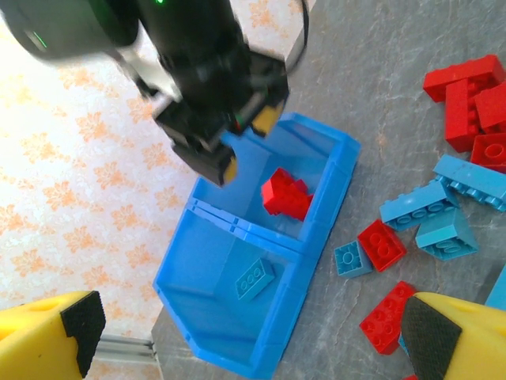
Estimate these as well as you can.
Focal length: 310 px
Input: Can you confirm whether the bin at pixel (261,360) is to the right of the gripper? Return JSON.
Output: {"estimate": true}
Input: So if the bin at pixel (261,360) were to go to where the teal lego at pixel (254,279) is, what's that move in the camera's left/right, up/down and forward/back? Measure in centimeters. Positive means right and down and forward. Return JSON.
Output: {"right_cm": -0.5, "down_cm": -6.4, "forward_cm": 10.2}
